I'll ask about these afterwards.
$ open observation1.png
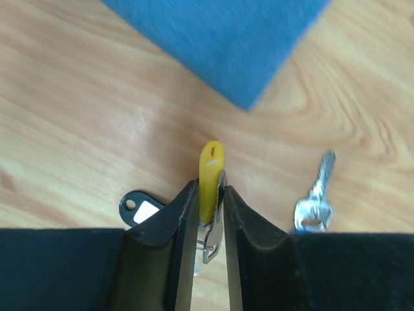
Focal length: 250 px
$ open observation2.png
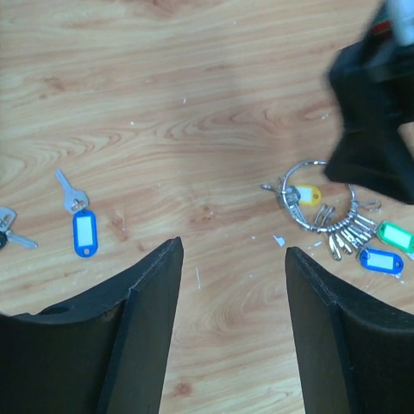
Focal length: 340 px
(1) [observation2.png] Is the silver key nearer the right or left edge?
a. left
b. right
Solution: a. left
